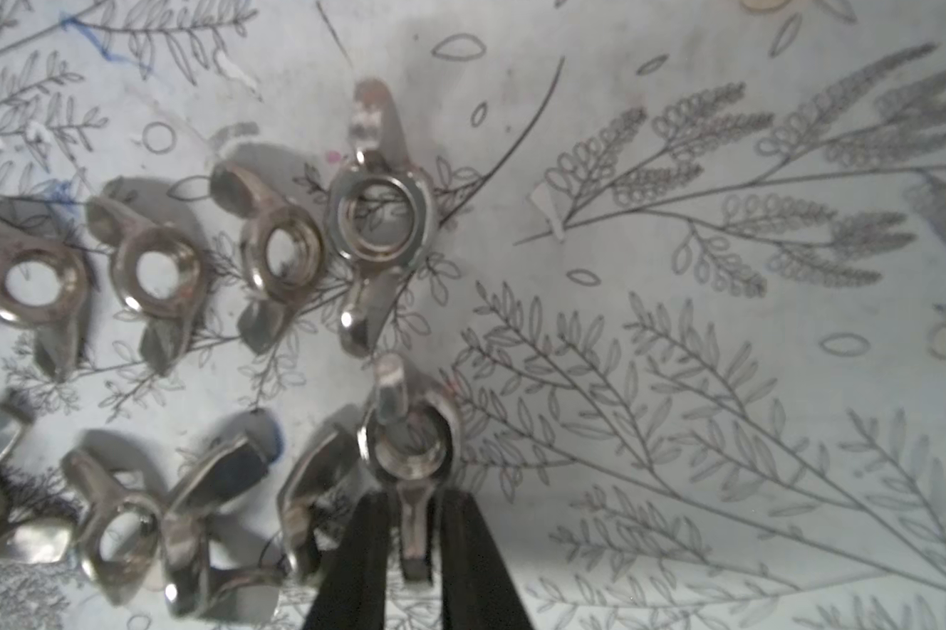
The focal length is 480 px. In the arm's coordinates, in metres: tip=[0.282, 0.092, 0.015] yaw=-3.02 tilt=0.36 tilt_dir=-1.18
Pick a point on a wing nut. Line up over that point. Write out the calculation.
Wing nut: at (410, 448)
Spot straight below the gripper: (416, 520)
Gap right in the image: about -0.001 m
Gap up in the image: about 0.013 m
Image right, in the arm's axes = (cos(yaw), sin(yaw)) = (cos(-3.02), sin(-3.02)) = (-0.993, -0.121)
Image up, in the arm's axes = (-sin(yaw), cos(yaw)) = (0.121, -0.993)
Move = gap right * image right + gap up * image up = -0.001 * (-0.993, -0.121) + 0.013 * (0.121, -0.993) = (0.003, -0.013) m
New position = tip + move = (0.282, 0.092) + (0.003, -0.013) = (0.285, 0.079) m
Distance to move = sqrt(0.003^2 + (-0.013)^2) = 0.013 m
Lined up to begin with (within 0.02 m)? 0.013 < 0.02, so yes
